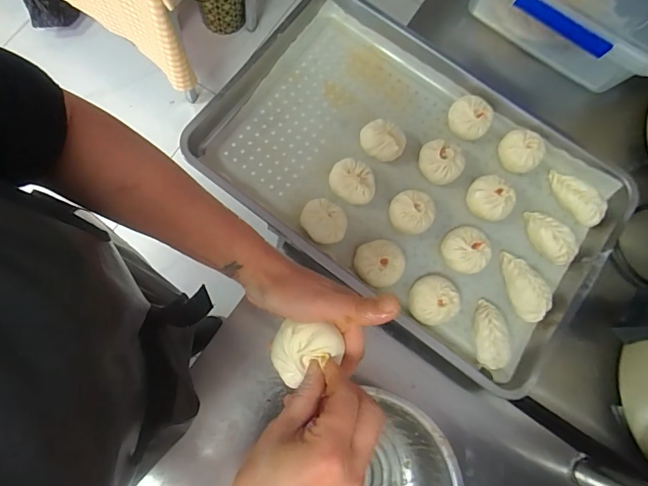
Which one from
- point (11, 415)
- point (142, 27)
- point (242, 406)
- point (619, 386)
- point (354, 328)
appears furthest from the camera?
point (142, 27)

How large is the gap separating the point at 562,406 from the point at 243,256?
604 mm

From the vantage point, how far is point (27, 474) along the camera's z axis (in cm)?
17.9

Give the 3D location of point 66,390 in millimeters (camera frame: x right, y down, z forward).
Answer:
(-138, 79, 212)

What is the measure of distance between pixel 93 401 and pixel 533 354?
57.5 centimetres

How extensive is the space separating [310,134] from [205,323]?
33.2 centimetres

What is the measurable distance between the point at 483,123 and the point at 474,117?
1.9 cm

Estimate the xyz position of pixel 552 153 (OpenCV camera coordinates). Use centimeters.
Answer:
(34.5, -13.9, 69.2)

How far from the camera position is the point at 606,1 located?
0.691 meters

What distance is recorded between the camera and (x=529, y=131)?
678 millimetres

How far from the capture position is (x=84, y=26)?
140.4 centimetres

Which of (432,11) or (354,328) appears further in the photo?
(432,11)

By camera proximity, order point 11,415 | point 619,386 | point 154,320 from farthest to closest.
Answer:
point 619,386
point 154,320
point 11,415

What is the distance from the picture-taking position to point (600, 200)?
663 millimetres

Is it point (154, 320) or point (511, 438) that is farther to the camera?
point (511, 438)

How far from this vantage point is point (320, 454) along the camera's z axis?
27.1cm

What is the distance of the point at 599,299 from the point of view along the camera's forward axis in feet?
2.279

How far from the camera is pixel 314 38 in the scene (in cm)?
69.7

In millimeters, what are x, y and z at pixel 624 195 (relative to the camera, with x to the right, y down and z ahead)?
(435, -72, 678)

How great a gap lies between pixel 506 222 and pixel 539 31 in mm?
328

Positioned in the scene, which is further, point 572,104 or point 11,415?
point 572,104

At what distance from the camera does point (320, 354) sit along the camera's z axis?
34.4 cm

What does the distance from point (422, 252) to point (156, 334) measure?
394mm
